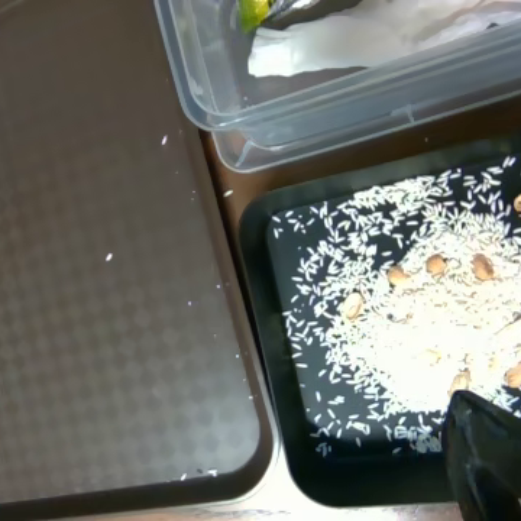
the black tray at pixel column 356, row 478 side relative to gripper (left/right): right
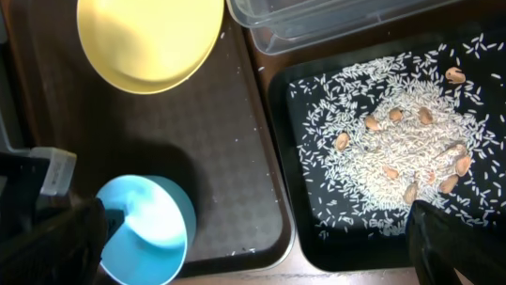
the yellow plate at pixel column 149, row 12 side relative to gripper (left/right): left
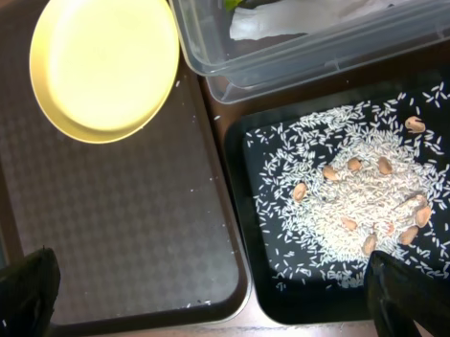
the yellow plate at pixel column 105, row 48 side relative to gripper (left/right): left
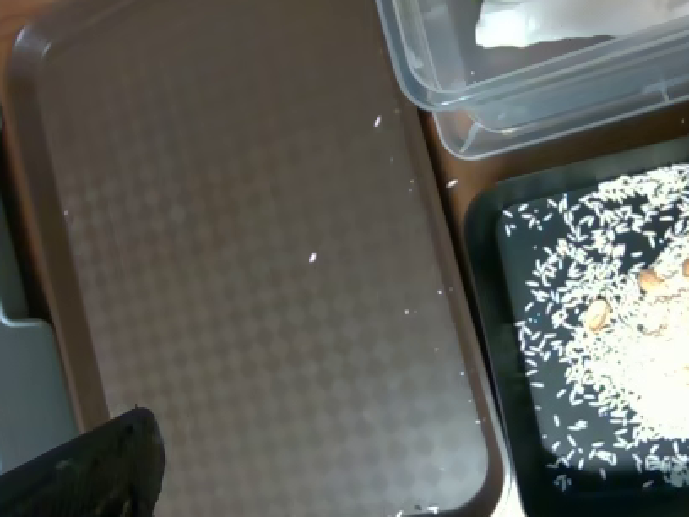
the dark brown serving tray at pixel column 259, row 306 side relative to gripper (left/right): left
